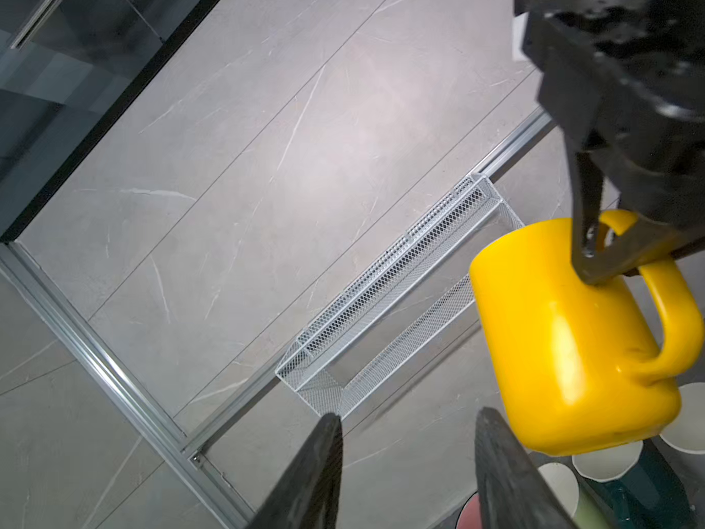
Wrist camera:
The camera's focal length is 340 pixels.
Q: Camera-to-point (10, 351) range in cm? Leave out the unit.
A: 72.5
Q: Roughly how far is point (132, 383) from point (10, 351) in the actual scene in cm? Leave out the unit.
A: 19.1
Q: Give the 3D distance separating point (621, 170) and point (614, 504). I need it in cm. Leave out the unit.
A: 42.2
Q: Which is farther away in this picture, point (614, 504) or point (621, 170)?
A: point (614, 504)
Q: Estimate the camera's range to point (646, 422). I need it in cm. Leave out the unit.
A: 12.3
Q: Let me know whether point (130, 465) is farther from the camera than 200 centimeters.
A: no
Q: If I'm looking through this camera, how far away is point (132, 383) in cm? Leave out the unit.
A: 79.9
